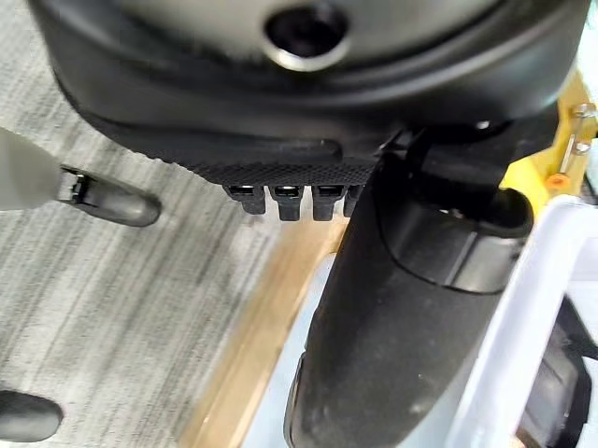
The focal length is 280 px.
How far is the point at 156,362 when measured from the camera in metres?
0.512

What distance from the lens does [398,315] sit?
0.067 meters

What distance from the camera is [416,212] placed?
5.8 centimetres

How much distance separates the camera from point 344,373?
0.079 metres

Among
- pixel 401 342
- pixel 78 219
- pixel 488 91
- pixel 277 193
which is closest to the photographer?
pixel 488 91

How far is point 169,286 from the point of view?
0.515 meters

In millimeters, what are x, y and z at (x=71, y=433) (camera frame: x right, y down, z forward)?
(-409, 334, 466)

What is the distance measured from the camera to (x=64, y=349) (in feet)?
1.510

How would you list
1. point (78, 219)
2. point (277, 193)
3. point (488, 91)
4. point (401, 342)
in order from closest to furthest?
point (488, 91)
point (401, 342)
point (277, 193)
point (78, 219)

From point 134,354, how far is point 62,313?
0.431 ft

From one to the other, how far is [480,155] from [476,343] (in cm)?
4.7

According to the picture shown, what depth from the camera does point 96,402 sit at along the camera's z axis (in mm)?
480

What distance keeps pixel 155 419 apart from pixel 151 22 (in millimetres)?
659

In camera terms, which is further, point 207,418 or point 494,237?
point 207,418

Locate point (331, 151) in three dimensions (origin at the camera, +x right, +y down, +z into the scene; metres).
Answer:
(0.004, -0.018, 0.062)

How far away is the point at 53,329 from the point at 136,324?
0.119 m

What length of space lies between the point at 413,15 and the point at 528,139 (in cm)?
3.5

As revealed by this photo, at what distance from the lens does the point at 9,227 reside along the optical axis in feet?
1.386

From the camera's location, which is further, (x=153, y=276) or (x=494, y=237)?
(x=153, y=276)

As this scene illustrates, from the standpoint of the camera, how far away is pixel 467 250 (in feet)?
0.189

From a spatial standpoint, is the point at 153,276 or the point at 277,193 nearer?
the point at 277,193

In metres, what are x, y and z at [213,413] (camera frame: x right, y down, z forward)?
(-0.170, 0.301, 0.478)

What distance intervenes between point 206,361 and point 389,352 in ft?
1.871
